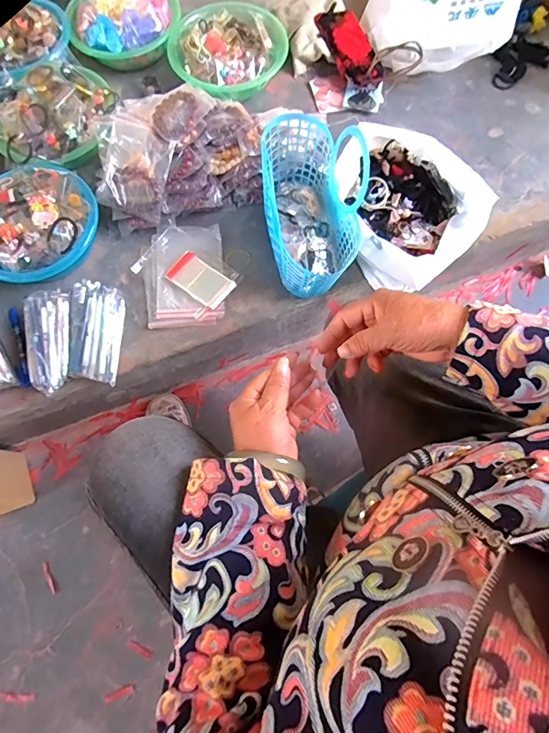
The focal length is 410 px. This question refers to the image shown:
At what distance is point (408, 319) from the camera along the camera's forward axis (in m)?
0.362

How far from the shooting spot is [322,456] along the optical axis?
2.821ft

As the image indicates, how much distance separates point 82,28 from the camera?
2.747ft

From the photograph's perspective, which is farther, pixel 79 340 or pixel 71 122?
pixel 71 122

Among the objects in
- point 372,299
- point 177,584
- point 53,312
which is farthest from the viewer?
point 53,312

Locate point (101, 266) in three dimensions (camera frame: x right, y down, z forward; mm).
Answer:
(-326, -189, 771)

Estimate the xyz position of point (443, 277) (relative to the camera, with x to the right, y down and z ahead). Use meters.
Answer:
(0.364, -0.193, 0.891)

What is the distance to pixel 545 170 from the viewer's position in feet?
2.687

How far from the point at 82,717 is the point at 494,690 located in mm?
901

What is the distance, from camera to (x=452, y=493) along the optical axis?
0.259 meters

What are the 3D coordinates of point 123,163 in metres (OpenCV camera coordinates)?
(-0.267, -0.360, 0.720)

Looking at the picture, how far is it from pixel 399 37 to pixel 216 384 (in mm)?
862

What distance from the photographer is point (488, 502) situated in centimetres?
23.6

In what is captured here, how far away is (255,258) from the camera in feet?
2.539

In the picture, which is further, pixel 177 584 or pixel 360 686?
pixel 177 584

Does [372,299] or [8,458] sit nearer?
[372,299]

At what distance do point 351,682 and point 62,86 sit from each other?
3.280ft

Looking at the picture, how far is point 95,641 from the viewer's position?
78.2 centimetres

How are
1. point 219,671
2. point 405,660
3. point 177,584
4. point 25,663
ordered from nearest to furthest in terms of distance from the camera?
point 405,660
point 219,671
point 177,584
point 25,663

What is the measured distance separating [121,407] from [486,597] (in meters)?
0.829

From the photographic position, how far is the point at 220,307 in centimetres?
74.4

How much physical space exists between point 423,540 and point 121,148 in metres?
0.771

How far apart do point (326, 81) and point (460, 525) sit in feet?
3.207
